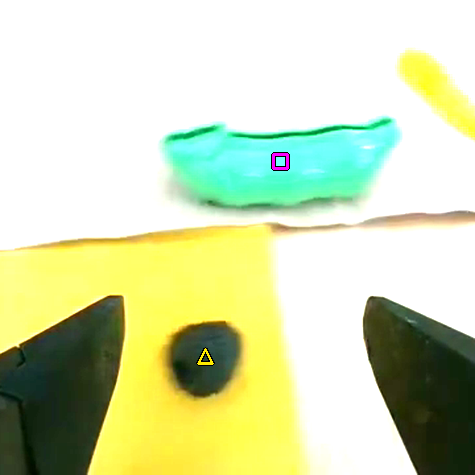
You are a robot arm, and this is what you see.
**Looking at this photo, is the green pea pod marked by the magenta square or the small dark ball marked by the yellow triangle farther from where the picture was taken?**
The green pea pod.

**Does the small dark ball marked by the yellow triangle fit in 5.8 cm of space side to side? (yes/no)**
Yes.

